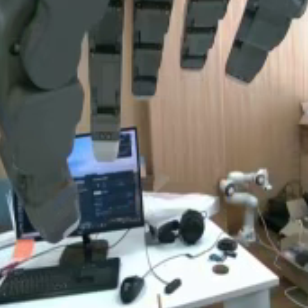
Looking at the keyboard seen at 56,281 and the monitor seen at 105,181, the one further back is the monitor.
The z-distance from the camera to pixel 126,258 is 101.2 cm.
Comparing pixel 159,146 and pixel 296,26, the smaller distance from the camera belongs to pixel 159,146.
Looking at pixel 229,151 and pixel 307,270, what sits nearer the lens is pixel 307,270.
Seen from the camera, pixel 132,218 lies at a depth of 105.4 cm.
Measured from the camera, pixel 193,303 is 75.2 cm away.
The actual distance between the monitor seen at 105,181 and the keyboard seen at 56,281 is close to 34.7 cm.
